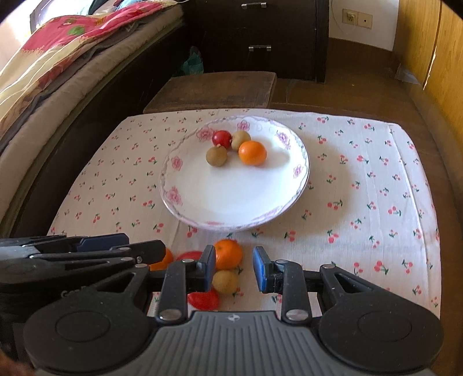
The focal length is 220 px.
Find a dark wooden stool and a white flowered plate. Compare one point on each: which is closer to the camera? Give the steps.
Dark wooden stool: at (214, 90), depth ≈ 42.0 cm
White flowered plate: at (231, 202), depth ≈ 25.9 cm
Comparison: 25.9 < 42.0
Closer: white flowered plate
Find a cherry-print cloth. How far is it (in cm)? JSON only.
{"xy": [362, 185], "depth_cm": 24.4}
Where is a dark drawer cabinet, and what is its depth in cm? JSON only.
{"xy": [260, 35], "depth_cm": 66.9}
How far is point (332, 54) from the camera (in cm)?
91.4
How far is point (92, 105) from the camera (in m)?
0.382
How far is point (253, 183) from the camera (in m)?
0.269
